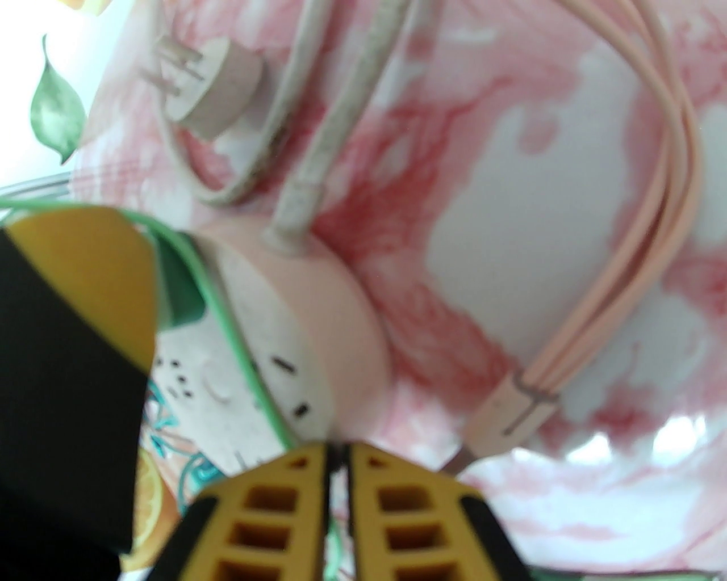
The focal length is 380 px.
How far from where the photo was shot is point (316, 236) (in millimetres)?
115

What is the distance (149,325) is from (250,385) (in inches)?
1.60

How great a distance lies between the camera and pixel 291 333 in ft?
0.288

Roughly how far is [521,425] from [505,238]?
0.044 meters

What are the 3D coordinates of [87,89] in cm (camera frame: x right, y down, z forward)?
(-28.6, -21.0, 31.1)

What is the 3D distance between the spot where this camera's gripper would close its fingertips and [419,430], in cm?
2.7

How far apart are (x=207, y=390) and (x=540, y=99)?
12.4cm

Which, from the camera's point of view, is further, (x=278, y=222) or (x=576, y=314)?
(x=278, y=222)

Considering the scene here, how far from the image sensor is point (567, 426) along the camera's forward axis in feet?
0.240

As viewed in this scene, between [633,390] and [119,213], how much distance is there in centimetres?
12.3

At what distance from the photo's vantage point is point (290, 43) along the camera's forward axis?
10.1 cm

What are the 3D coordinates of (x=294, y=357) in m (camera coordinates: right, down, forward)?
(-0.011, 0.019, 0.089)

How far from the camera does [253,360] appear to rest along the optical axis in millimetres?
95

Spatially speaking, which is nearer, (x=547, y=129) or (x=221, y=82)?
(x=547, y=129)

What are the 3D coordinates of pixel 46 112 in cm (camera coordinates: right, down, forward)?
(-34.8, -19.4, 30.5)

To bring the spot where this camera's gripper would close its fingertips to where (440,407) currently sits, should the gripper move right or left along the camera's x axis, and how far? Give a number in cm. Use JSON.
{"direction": "right", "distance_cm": 2.6}

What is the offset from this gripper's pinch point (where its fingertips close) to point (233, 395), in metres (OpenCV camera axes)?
(-0.034, -0.013, 0.018)

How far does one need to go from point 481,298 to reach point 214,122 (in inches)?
3.64

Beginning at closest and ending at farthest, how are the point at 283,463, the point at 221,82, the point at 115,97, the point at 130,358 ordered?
1. the point at 130,358
2. the point at 283,463
3. the point at 221,82
4. the point at 115,97

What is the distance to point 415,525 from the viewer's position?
5.6 cm

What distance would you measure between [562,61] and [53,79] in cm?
43.1

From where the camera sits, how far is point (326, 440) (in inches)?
3.53

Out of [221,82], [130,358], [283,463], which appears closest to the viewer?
[130,358]

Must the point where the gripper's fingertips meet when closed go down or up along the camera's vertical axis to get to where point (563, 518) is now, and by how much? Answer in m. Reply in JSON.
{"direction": "down", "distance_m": 0.022}

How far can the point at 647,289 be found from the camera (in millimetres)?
54

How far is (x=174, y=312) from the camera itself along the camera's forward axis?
0.299ft

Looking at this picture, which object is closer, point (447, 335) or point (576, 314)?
point (576, 314)
